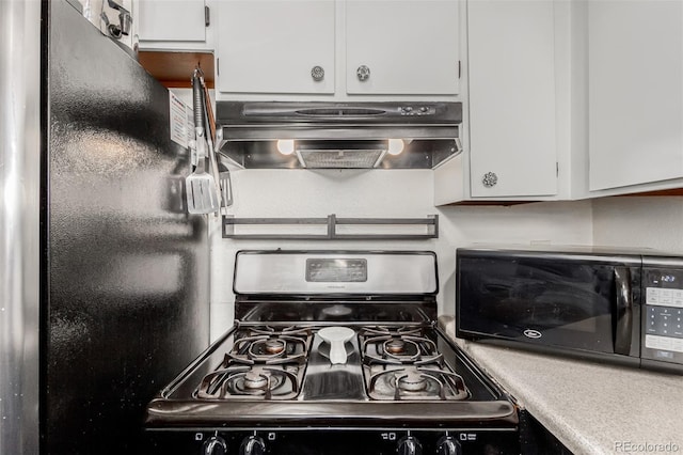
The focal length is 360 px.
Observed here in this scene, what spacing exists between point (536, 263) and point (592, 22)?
0.71m

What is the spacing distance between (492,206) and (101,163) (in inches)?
50.2

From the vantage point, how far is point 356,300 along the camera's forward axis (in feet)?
4.42

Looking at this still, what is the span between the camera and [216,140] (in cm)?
108

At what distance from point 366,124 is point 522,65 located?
0.53m

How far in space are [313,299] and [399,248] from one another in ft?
1.30

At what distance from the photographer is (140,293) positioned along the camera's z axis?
85 centimetres

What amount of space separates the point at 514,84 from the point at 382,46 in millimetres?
427

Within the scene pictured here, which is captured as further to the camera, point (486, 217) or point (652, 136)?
point (486, 217)

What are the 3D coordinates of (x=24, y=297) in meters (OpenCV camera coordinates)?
(-0.48, 0.11, 0.54)

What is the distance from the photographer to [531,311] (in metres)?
1.00

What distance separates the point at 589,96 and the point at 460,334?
796 millimetres

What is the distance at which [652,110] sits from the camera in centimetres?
85

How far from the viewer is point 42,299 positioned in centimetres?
57

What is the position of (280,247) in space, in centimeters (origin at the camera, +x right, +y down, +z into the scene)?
(-24, 8, 142)

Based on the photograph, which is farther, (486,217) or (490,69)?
(486,217)

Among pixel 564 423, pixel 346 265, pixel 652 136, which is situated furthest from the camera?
pixel 346 265

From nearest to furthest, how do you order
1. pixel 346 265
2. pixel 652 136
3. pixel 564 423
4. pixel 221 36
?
pixel 564 423
pixel 652 136
pixel 221 36
pixel 346 265

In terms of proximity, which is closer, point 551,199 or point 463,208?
point 551,199

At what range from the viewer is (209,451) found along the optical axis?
2.33 feet

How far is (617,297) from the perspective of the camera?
0.89m

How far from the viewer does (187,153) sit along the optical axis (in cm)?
117

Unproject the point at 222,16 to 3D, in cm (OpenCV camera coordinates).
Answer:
(-36, -64, 109)
